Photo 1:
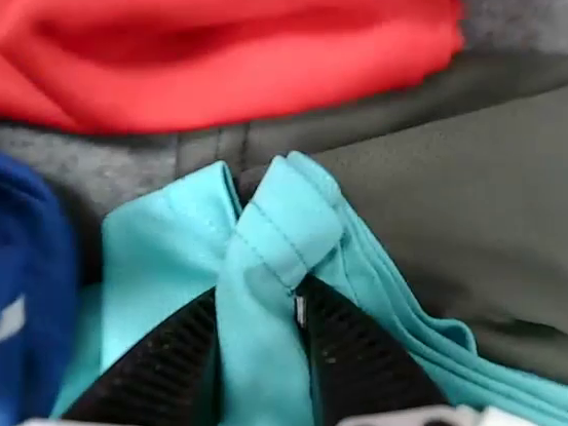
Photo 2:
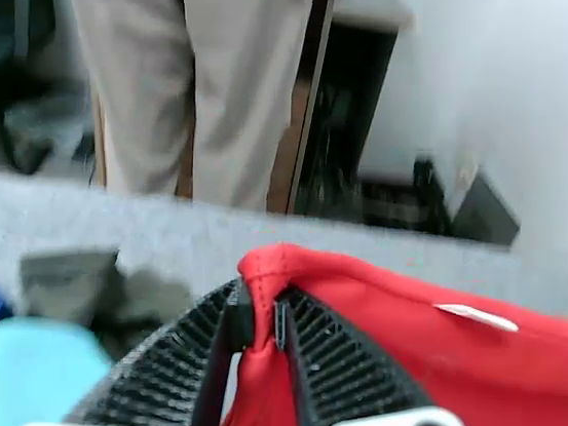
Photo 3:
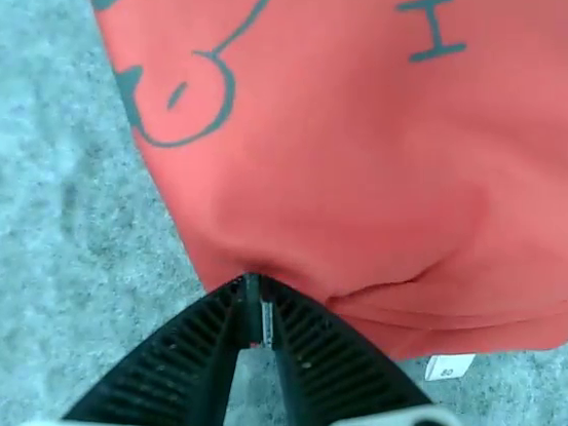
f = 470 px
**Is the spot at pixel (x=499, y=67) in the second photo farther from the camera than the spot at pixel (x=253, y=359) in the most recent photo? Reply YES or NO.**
YES

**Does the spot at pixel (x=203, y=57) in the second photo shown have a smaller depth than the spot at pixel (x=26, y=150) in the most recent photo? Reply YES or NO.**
NO

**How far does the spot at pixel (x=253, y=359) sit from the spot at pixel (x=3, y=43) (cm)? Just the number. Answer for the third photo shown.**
12.4

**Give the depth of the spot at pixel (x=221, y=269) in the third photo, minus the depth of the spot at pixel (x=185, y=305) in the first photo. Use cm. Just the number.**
3.5

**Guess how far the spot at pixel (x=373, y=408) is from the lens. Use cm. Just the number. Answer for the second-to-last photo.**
8.3

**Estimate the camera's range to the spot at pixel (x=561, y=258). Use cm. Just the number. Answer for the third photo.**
14.3

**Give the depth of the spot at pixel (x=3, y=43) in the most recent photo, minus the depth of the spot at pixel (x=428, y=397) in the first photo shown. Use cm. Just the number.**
5.2

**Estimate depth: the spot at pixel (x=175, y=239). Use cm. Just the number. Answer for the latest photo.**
15.1

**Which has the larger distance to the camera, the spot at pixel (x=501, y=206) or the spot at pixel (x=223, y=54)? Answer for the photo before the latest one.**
spot at pixel (x=501, y=206)

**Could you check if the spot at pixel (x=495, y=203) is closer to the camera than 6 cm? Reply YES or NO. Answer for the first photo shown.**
NO

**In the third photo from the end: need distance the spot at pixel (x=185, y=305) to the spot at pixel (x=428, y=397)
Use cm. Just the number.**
5.6

